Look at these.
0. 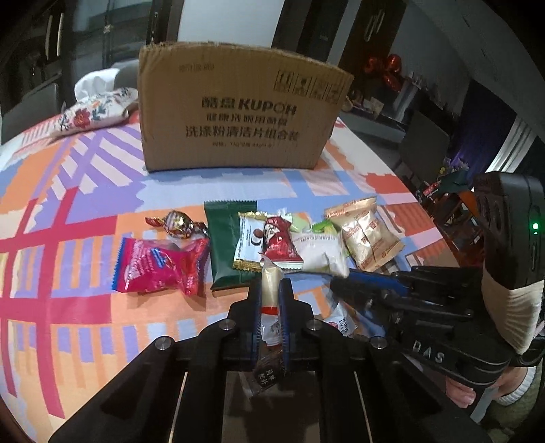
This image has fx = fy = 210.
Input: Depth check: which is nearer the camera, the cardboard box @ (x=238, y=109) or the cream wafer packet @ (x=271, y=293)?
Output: The cream wafer packet
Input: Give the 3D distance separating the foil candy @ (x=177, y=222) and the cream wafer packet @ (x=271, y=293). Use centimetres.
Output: 10.4 cm
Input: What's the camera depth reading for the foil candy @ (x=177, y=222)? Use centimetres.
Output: 16.9 cm
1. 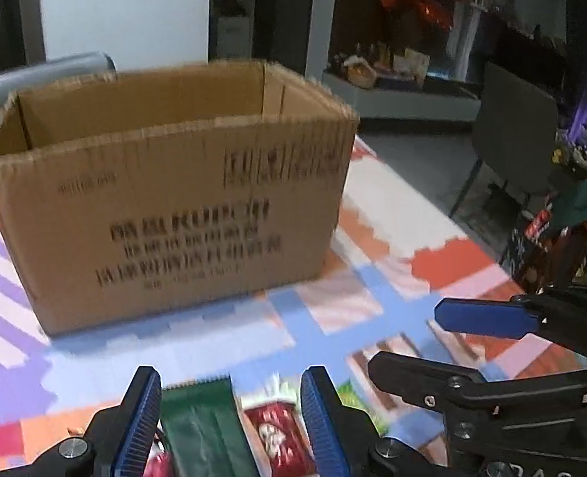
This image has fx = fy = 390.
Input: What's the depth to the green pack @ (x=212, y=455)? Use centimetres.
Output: 19.3 cm
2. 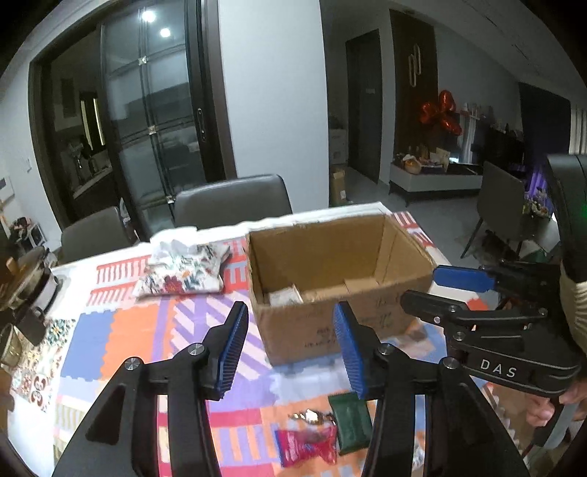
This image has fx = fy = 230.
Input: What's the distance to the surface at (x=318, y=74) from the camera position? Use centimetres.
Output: 104.0 cm
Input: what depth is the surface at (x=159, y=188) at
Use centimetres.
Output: 134.3 cm
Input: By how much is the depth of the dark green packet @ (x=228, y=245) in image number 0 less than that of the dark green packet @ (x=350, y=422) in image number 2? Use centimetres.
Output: 4.8 cm
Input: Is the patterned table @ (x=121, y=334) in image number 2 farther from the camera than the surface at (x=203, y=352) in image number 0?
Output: Yes
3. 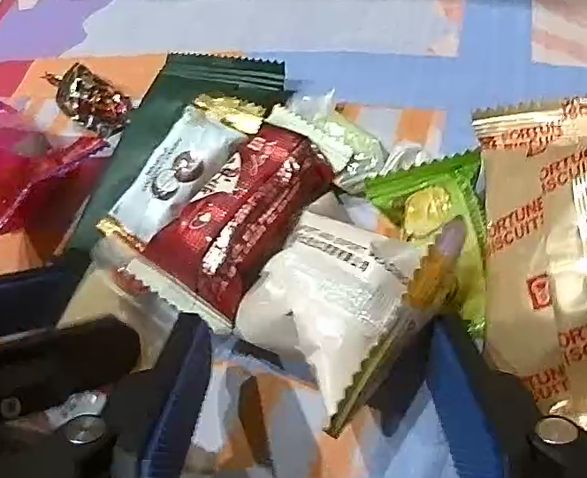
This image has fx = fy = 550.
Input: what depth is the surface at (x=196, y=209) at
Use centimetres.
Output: 14.5 cm
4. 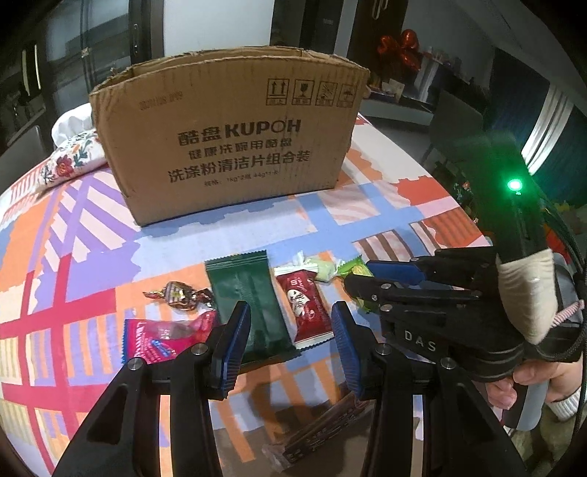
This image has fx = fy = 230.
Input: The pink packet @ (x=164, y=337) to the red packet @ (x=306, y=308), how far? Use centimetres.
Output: 10.0 cm
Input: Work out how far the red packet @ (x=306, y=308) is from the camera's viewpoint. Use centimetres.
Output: 15.7 cm
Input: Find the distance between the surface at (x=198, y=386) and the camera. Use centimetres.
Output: 6.0 cm
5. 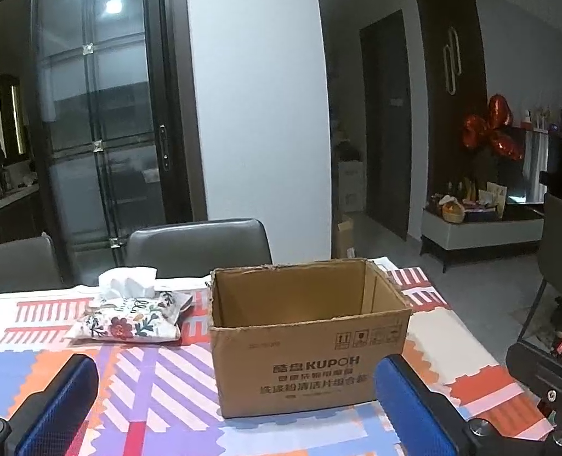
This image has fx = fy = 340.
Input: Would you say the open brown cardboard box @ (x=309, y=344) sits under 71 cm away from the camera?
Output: Yes
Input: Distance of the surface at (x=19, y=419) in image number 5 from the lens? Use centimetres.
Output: 5.8 cm
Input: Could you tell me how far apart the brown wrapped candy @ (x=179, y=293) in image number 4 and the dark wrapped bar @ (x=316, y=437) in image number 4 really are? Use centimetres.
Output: 13.9 cm
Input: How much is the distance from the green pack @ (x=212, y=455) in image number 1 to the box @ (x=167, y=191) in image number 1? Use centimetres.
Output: 15.7 cm
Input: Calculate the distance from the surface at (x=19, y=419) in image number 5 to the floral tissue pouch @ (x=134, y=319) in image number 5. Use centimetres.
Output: 51.6 cm
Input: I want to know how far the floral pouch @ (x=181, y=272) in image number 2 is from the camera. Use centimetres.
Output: 41.9 cm
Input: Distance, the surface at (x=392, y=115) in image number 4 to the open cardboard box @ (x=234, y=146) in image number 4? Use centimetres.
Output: 267.8 cm
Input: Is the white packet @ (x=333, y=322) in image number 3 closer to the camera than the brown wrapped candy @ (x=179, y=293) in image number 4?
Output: Yes
